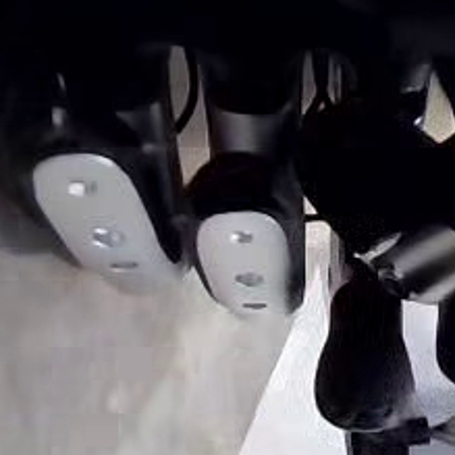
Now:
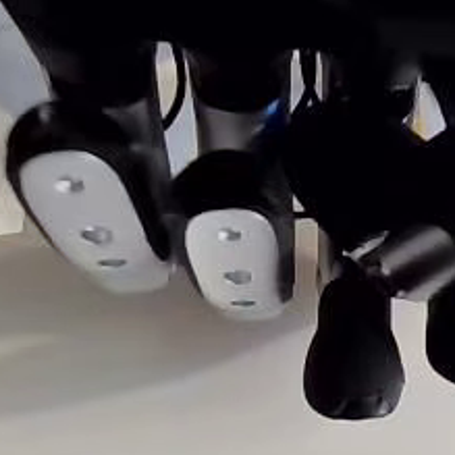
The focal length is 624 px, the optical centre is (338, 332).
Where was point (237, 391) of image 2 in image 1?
out of view
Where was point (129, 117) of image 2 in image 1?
on the gripper
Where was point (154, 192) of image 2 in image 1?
on the gripper
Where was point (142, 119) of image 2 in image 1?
on the gripper
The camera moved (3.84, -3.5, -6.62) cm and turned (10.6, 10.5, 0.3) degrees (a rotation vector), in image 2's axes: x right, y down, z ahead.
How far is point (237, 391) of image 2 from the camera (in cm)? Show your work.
Same point in image 1: out of view, so can't triangulate
Estimated depth ≈ 13.1 cm
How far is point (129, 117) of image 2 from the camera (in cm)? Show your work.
Same point in image 1: it moves with the camera, so can't triangulate
Estimated depth ≈ 8.7 cm
